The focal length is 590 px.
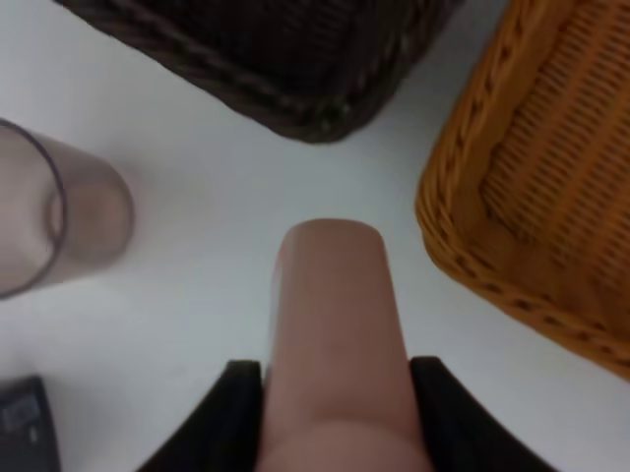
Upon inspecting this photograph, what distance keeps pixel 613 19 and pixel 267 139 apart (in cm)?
18.5

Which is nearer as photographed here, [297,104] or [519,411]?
[297,104]

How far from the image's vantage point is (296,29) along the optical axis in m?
0.317

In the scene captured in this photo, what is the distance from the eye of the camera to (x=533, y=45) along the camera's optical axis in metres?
0.262

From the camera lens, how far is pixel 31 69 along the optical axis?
0.322 m

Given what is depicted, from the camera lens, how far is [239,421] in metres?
0.089

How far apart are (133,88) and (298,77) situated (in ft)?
0.294

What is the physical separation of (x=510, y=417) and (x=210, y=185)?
208 mm

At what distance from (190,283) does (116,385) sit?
0.705 ft

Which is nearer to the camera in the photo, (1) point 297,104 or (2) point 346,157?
(1) point 297,104

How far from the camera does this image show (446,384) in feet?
0.326

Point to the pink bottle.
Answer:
(335, 335)

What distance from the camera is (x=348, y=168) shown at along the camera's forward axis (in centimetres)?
32.5

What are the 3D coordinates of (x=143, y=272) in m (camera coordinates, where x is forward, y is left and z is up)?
(0.324, 0.093, -0.018)

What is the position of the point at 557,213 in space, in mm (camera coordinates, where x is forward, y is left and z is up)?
(301, -123, 13)

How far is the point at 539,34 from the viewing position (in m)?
0.264

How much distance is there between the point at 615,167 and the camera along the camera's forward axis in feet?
0.982
